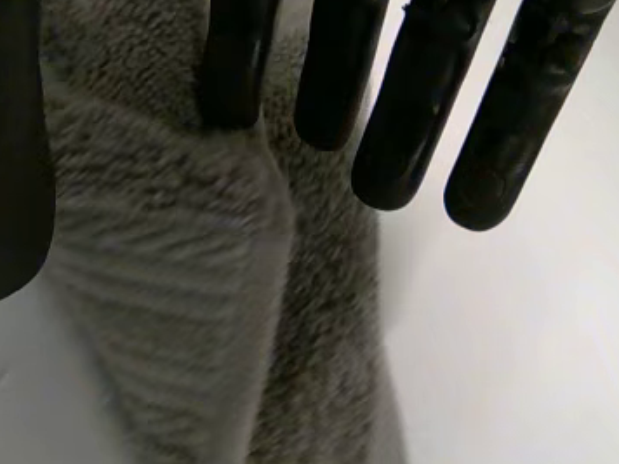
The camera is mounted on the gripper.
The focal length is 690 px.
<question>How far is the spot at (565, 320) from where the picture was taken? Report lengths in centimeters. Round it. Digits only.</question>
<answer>28</answer>
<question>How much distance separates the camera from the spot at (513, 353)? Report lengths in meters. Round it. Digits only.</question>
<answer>0.26</answer>
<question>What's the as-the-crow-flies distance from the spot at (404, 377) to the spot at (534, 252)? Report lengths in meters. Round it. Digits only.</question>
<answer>0.10</answer>
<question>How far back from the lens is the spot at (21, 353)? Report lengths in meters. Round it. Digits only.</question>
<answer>0.17</answer>
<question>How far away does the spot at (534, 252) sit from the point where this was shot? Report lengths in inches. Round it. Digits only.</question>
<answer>11</answer>
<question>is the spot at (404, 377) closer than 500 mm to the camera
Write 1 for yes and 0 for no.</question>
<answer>1</answer>
